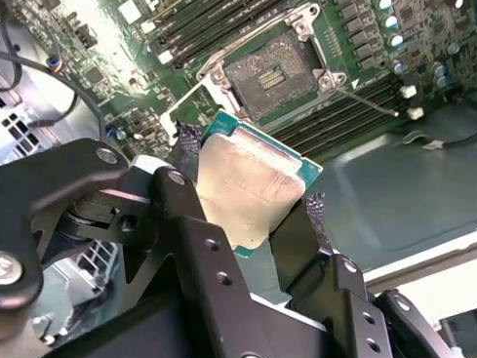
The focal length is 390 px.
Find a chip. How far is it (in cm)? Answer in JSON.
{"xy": [270, 77], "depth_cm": 30.3}
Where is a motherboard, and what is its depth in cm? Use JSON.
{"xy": [329, 63], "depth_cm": 29.8}
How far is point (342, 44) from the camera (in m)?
0.289
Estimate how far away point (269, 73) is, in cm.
30.1
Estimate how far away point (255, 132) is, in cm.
13.8
